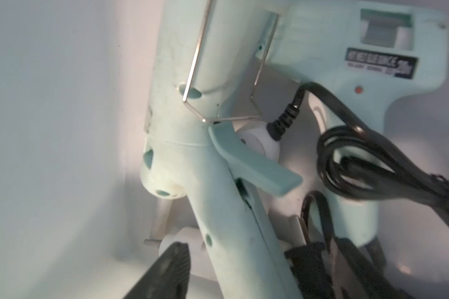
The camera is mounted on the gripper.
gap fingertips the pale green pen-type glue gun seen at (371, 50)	4 inches.
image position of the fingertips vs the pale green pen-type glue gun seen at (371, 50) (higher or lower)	Lower.
